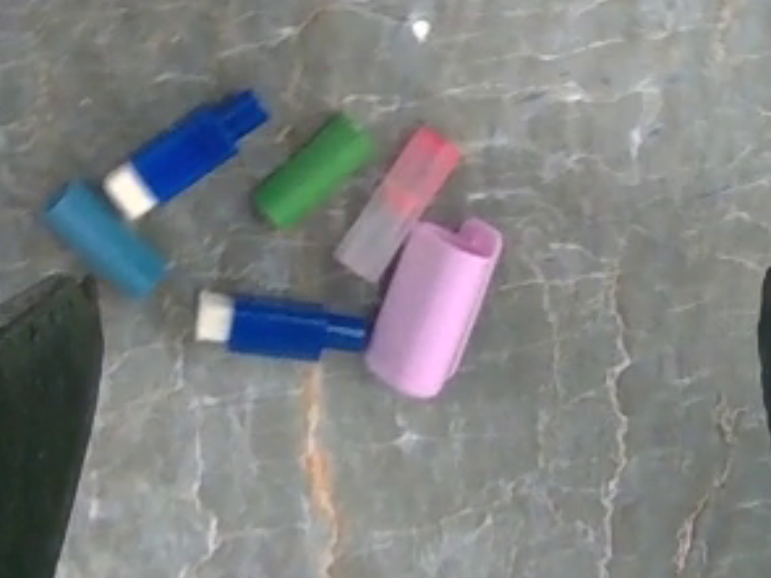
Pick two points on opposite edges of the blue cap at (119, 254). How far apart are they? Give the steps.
True size ≈ 3.1 cm
Endpoints: (59, 194), (153, 288)
Size in pixels = sqrt((153 - 59)^2 + (288 - 194)^2) = 133 px
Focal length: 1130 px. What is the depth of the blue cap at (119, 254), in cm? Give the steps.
Depth = focal length * true size / size in pixels = 1130 * 3.1 / 133 = 26.3 cm
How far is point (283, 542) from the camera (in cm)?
29.9
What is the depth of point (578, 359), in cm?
30.6
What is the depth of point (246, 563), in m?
0.298
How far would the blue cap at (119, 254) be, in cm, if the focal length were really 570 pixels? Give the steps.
Depth = focal length * true size / size in pixels = 570 * 3.1 / 133 = 13.3 cm
